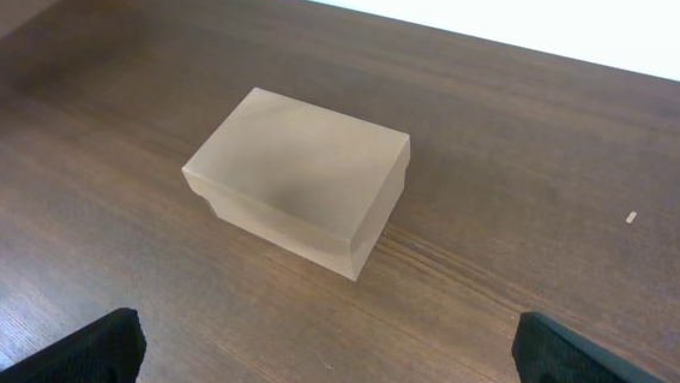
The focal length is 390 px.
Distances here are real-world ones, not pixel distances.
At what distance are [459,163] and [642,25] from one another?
0.314 m

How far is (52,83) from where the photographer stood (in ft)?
2.190

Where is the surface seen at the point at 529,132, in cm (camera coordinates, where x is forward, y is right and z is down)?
(51.6, 25.0, -7.8)

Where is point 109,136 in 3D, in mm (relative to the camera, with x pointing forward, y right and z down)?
(580, -351, -84)

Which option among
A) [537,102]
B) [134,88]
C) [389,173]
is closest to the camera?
[389,173]

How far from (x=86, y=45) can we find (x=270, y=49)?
1.230 ft

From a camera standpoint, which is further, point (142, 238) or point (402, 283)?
point (142, 238)

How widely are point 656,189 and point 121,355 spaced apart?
0.557 metres

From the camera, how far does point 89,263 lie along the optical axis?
1.508ft

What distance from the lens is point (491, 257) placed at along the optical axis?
424 mm

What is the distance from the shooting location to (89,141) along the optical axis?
57.7 centimetres

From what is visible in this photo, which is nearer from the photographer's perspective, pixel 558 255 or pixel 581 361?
pixel 581 361

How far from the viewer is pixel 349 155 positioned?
38.7cm

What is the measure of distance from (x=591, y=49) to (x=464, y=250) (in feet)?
1.264

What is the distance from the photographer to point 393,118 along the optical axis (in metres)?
0.551

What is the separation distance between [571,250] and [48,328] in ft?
1.888

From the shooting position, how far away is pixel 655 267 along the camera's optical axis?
0.404m

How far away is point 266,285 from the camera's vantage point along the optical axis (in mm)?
427

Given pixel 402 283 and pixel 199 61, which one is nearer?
pixel 402 283

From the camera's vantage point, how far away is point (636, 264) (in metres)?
0.408

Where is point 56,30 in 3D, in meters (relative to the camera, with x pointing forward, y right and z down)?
(0.767, -0.578, -0.328)

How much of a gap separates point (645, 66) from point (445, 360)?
509 millimetres

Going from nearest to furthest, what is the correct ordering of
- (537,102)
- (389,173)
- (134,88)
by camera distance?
(389,173), (537,102), (134,88)
